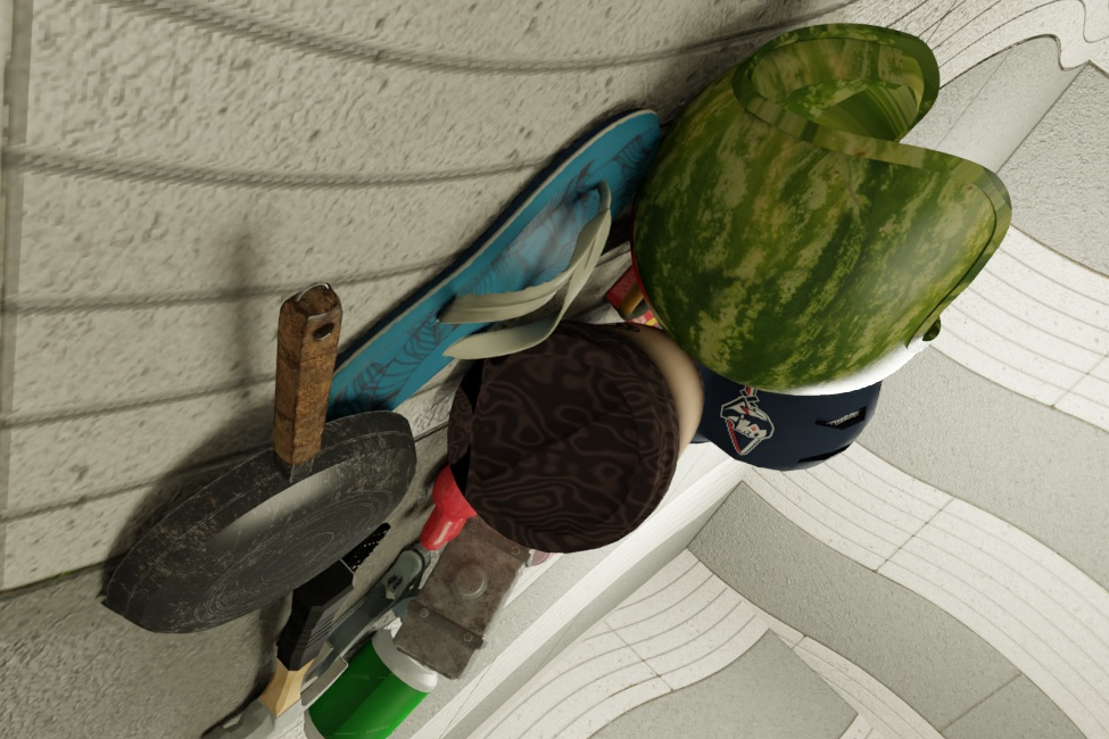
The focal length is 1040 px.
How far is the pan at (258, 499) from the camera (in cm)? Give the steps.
Opposite edges: (338, 298), (132, 623)
Actual size parallel to the image plane ≈ 21.2 cm
Apparent size = √((338 - 132)² + (623 - 298)²) = 385 px
Distance from the camera = focal length × actual size / apparent size = 1040 × 21.2 / 385 = 57.3 cm
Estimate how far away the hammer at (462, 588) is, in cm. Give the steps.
Opposite edges: (500, 535), (421, 664)
Actual size parallel to the image plane ≈ 16.4 cm
Apparent size = √((500 - 421)² + (664 - 535)²) = 151 px
Distance from the camera = focal length × actual size / apparent size = 1040 × 16.4 / 151 = 113.0 cm
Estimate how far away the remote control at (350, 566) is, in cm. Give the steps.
Opposite edges: (293, 602), (390, 527)
Actual size parallel to the image plane ≈ 10.4 cm
Apparent size = √((390 - 293)² + (602 - 527)²) = 123 px
Distance from the camera = focal length × actual size / apparent size = 1040 × 10.4 / 123 = 87.9 cm
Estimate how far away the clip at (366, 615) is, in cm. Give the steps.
Opposite edges: (429, 551), (313, 677)
Actual size parallel to the image plane ≈ 17.0 cm
Apparent size = √((429 - 313)² + (677 - 551)²) = 171 px
Distance from the camera = focal length × actual size / apparent size = 1040 × 17.0 / 171 = 103.4 cm
